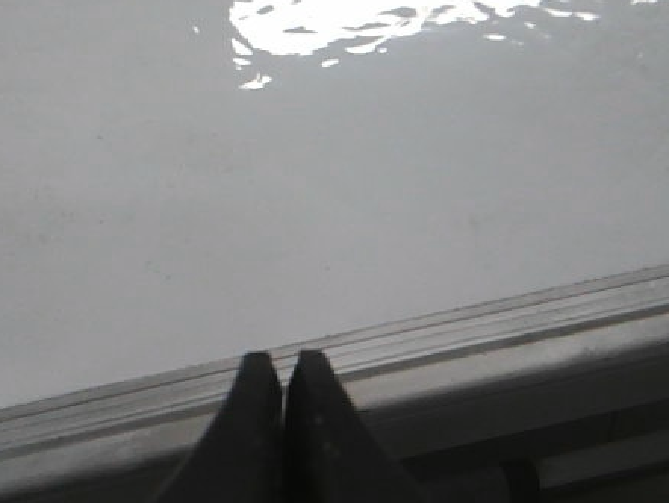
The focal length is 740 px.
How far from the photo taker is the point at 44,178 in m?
0.187

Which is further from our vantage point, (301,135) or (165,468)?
(301,135)

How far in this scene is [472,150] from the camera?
0.631 feet

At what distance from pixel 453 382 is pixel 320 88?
80 millimetres

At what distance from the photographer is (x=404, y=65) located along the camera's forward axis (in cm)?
19.5

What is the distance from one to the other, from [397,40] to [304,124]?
0.034m

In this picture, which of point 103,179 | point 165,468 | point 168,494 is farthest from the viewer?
point 103,179

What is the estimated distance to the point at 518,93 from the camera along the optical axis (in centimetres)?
19.5

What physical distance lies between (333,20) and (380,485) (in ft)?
0.475

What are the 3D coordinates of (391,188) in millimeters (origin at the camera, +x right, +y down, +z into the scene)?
(14, -16, 190)

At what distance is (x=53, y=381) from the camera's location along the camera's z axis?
7.07 inches

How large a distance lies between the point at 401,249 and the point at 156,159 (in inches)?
2.63

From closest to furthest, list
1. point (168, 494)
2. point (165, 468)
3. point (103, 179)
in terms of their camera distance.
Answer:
1. point (168, 494)
2. point (165, 468)
3. point (103, 179)

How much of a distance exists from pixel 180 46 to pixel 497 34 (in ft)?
0.275

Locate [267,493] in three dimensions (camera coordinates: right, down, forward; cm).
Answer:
(-0.7, 2.4, 7.8)

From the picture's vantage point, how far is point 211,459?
0.082 m

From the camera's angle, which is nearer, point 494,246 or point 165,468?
point 165,468

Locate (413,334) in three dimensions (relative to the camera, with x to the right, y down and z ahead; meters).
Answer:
(0.019, 0.020, 0.184)

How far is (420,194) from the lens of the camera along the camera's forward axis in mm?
190

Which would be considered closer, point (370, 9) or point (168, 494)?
point (168, 494)

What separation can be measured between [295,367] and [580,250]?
0.107 meters

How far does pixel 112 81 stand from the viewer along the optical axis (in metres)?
0.191

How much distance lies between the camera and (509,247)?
18.9 centimetres
